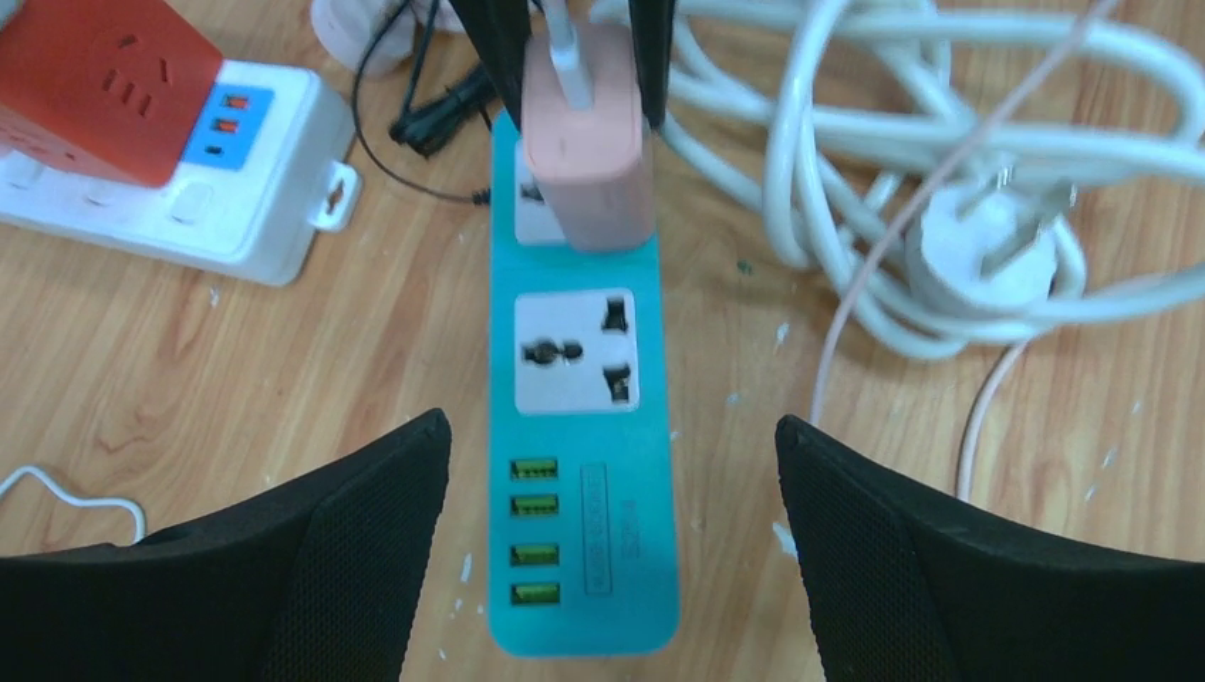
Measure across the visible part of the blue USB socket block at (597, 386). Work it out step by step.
Real span ≈ 4.9 cm
Edges: (490, 386), (667, 386)
Span in pixels = 667 - 490 = 177 px
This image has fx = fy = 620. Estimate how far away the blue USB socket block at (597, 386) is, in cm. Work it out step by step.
Depth = focal length × real span / span in pixels = 620 × 4.9 / 177 = 17.2 cm
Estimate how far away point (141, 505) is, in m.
0.226
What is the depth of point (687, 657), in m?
0.177
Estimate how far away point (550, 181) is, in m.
0.139
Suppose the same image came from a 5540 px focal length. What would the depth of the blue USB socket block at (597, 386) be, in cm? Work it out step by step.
Depth = focal length × real span / span in pixels = 5540 × 4.9 / 177 = 153.4 cm
